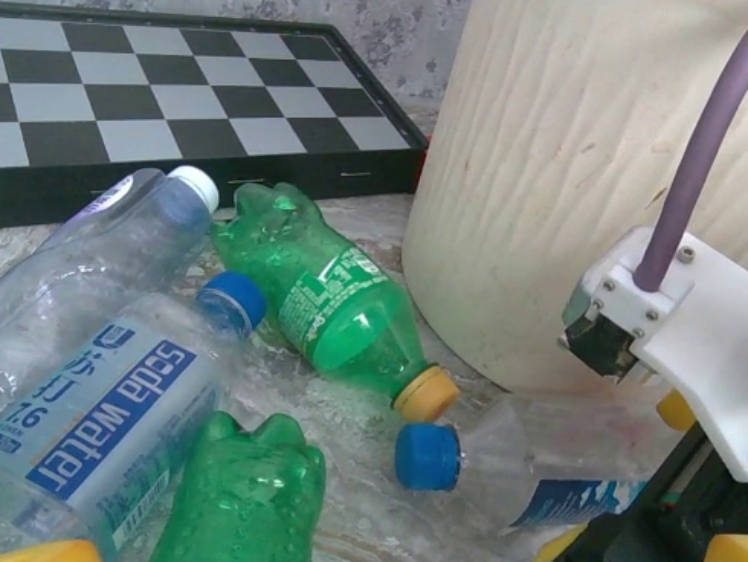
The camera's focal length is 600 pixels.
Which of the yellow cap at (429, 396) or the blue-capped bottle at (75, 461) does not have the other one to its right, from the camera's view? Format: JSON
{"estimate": "the yellow cap"}
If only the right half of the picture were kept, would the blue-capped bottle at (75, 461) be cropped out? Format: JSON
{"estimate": "yes"}
